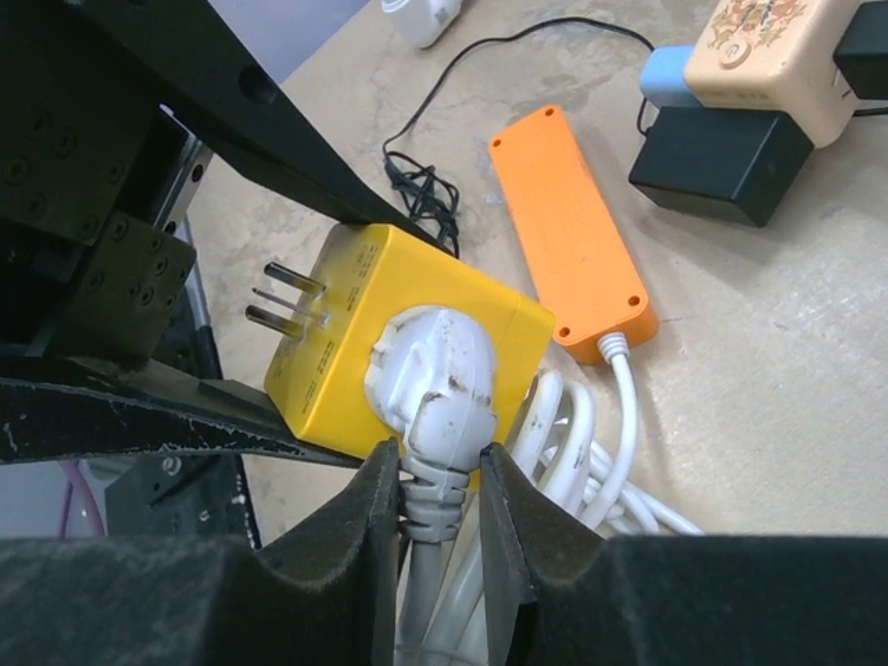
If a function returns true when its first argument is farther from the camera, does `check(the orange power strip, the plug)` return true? yes
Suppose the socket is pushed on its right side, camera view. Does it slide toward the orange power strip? no
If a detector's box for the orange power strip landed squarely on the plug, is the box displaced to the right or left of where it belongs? left
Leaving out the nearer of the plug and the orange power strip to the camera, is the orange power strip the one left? yes
